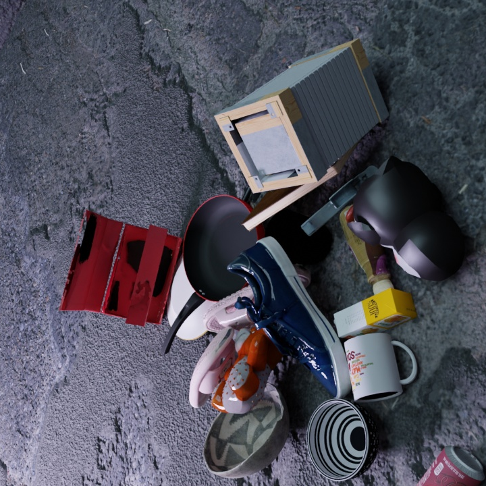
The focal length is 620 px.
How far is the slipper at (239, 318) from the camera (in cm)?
114.8
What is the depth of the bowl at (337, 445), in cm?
96.5
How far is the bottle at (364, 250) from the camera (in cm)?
102.1
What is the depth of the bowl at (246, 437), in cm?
107.7
